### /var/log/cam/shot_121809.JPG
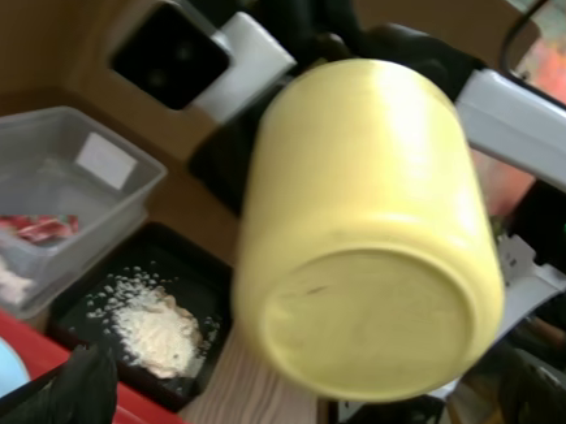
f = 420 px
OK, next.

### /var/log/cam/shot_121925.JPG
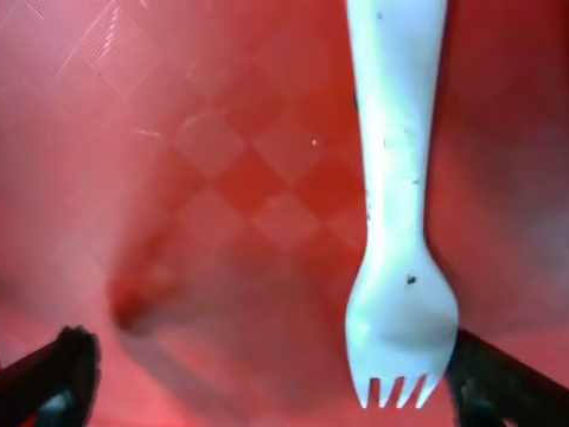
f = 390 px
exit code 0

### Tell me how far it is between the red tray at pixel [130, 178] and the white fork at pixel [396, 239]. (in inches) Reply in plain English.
Estimated: 2.4 in.

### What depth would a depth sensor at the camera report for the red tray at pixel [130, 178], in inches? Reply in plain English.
Looks like 3.4 in.

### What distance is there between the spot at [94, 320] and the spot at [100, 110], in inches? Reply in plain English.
That's roughly 2.2 in.

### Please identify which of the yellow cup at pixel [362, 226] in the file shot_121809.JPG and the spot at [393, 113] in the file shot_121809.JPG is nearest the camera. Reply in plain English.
Going with the yellow cup at pixel [362, 226] in the file shot_121809.JPG.

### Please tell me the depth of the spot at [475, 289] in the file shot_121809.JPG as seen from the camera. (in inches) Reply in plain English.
3.6 in from the camera.

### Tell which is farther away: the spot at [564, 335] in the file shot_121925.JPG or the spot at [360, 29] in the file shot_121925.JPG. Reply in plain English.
That would be the spot at [564, 335] in the file shot_121925.JPG.

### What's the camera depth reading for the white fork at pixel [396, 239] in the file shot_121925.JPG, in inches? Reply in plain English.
Approximately 3.4 in.

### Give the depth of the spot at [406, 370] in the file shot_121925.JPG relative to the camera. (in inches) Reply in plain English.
Its depth is about 3.9 in.

